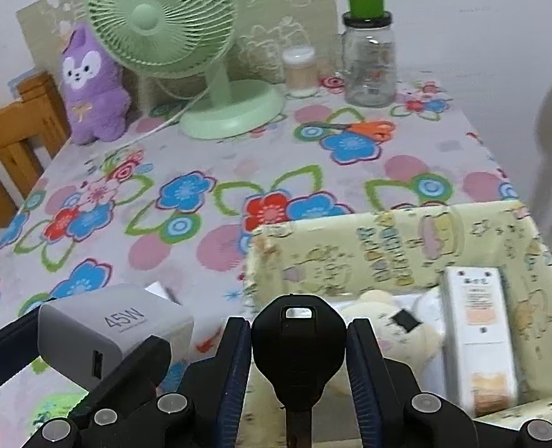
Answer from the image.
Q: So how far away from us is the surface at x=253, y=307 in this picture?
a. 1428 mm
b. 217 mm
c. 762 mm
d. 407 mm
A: b. 217 mm
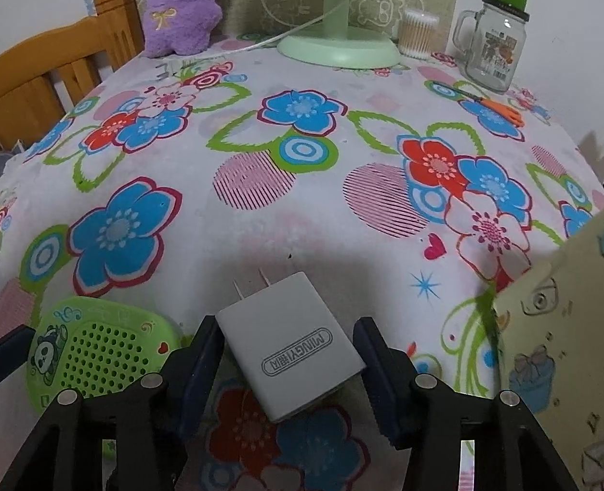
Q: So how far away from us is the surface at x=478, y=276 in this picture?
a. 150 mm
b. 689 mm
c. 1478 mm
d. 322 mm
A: a. 150 mm
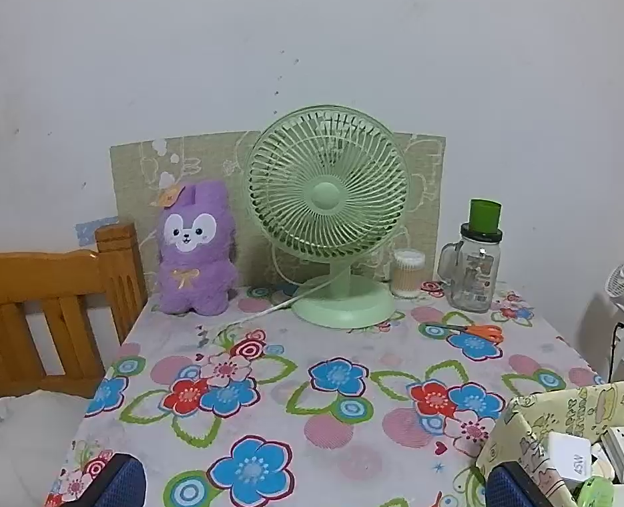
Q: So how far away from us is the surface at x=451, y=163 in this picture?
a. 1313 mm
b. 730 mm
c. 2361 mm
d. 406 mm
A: b. 730 mm
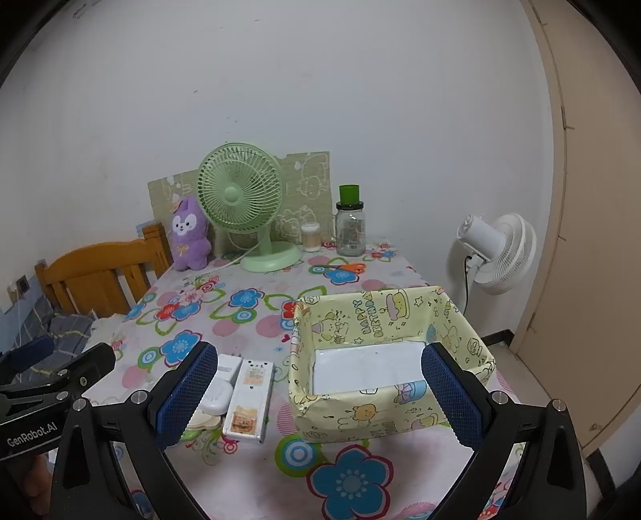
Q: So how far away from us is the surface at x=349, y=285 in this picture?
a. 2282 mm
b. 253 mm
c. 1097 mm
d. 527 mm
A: d. 527 mm
